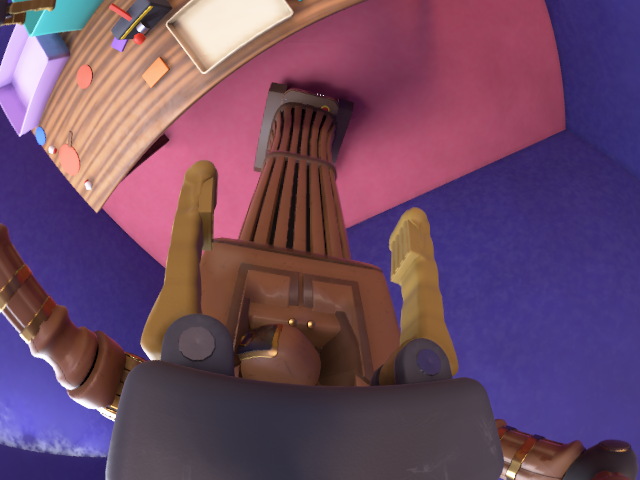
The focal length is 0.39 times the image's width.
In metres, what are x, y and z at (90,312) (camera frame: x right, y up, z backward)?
(-1.701, -0.537, -1.256)

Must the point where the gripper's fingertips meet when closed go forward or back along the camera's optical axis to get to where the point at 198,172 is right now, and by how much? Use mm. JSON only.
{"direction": "back", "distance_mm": 30}

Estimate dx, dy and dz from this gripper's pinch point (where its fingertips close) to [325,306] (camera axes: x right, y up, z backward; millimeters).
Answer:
(13, -114, -215)

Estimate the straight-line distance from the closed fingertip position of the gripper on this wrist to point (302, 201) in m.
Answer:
0.468

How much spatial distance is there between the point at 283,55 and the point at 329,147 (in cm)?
66.7

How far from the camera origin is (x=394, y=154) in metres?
1.523

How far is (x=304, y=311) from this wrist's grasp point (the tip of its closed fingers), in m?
0.240

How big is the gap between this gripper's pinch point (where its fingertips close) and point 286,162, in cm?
72.0

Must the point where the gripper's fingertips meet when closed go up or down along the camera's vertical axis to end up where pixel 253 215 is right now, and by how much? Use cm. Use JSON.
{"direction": "up", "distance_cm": 3.2}

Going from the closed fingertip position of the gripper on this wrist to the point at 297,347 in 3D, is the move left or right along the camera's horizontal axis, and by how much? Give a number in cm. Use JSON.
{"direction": "left", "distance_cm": 2.0}

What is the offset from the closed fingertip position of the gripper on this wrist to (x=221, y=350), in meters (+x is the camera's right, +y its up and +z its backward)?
(-0.019, -0.046, 0.082)

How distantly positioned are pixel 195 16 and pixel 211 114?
3.021 feet

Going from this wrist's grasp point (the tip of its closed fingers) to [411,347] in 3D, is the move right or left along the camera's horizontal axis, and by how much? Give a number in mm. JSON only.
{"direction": "right", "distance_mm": 32}

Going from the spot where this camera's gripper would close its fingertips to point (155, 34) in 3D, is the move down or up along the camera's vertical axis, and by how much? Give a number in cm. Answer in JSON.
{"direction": "up", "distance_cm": 59.3}

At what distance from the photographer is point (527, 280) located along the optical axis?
0.913 m

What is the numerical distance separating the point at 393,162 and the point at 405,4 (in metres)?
1.030

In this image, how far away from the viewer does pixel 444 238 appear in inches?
53.78

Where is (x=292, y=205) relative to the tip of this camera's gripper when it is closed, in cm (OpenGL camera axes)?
(-6.3, 6.5, -47.7)

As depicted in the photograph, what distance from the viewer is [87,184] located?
71.8cm

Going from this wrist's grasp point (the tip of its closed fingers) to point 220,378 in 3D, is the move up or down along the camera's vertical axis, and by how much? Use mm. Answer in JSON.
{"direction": "down", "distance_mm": 45}
